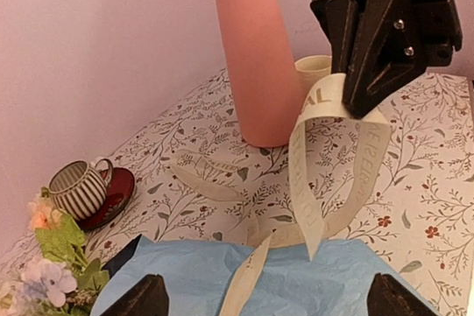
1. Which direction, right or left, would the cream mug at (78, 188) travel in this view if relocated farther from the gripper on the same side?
left
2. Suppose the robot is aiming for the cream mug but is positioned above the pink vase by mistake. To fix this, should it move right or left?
left
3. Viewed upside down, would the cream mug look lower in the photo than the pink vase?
no
